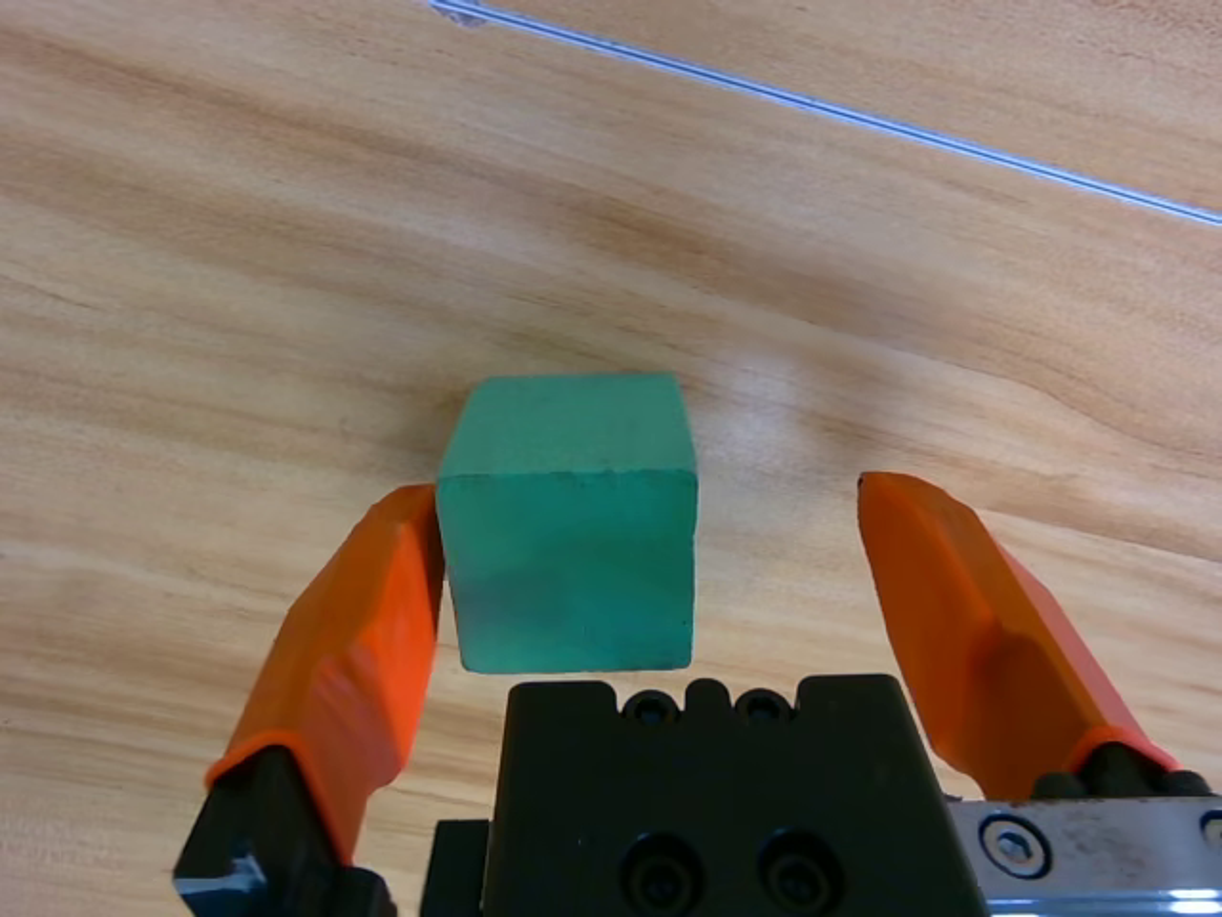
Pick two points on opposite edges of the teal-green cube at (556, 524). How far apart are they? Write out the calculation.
Real size ≈ 4.0 cm
Endpoints: (438, 524), (695, 524)
Apparent size = 695 - 438 = 257 px
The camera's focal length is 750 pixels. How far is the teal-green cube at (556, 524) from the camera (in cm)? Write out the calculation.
Depth = focal length × real size / apparent size = 750 × 4.0 / 257 = 11.7 cm
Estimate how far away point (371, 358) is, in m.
0.147
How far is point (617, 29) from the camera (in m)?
0.121
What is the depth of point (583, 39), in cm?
12.1
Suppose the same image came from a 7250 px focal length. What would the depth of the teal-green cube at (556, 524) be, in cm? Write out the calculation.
Depth = focal length × real size / apparent size = 7250 × 4.0 / 257 = 112.8 cm
